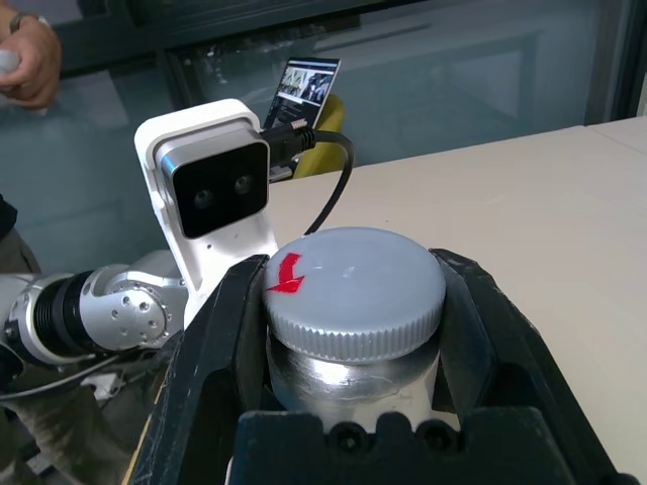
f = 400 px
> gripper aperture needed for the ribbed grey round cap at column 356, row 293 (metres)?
0.048 m
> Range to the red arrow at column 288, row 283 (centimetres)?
10.9 cm
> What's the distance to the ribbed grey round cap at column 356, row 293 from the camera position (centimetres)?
10.5 cm
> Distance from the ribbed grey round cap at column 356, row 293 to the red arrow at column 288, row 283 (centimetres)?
1.9 cm
